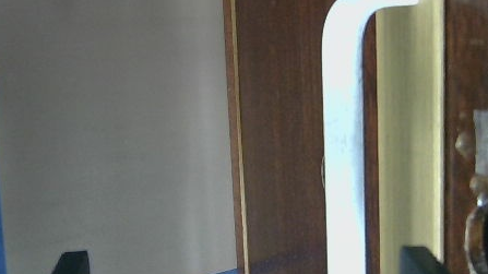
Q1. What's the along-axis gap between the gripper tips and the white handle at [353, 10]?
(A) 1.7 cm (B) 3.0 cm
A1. A

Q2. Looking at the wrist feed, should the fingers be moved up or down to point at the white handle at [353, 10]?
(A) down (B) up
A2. B

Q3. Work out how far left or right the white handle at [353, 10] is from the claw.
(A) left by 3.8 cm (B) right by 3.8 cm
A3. B

